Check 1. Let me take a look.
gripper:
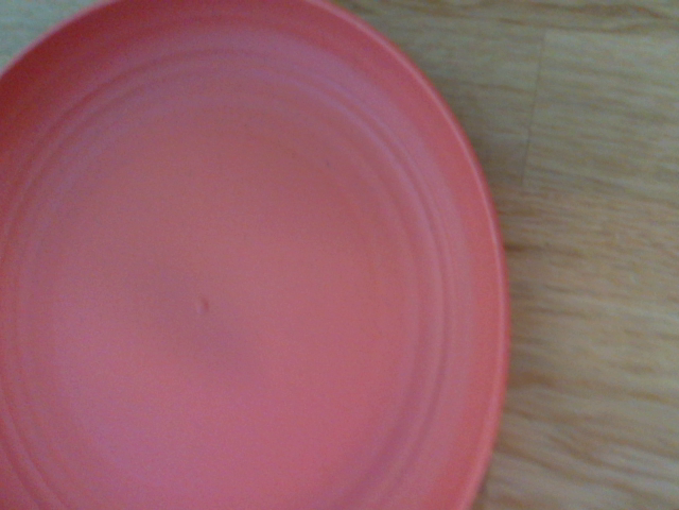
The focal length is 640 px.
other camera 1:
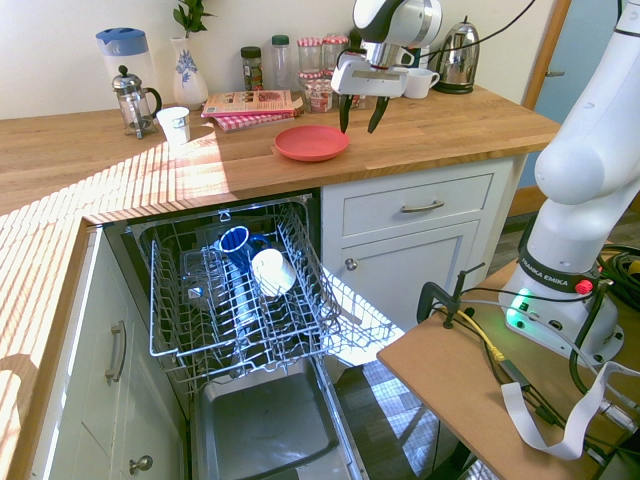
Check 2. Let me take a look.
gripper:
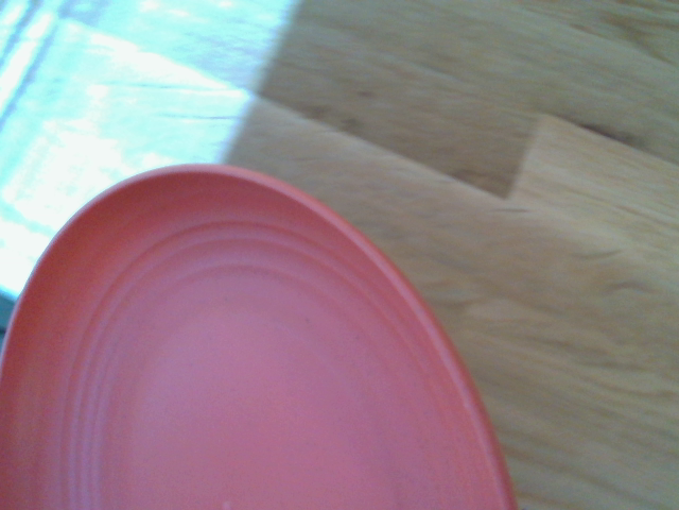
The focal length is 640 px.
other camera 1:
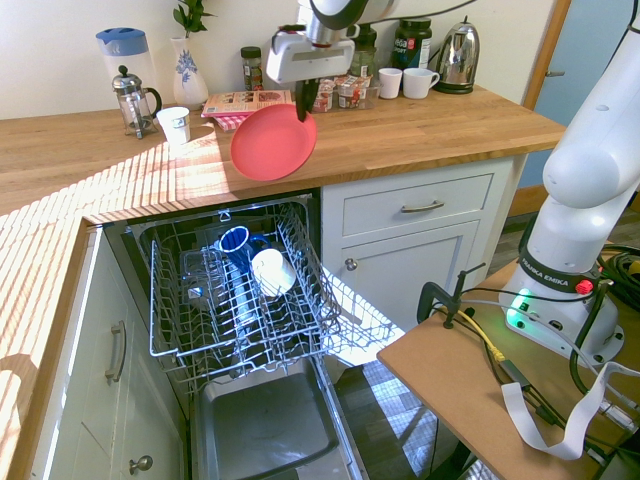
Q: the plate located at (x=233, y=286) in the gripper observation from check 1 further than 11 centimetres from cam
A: Yep.
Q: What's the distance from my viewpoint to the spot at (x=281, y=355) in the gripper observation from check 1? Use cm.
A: 23.7 centimetres.
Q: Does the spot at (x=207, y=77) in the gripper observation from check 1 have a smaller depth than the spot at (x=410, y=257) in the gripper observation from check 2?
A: Yep.
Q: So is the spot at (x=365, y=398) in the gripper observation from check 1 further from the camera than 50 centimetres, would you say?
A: Nope.
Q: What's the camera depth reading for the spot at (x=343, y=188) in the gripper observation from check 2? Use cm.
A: 30.3 centimetres.
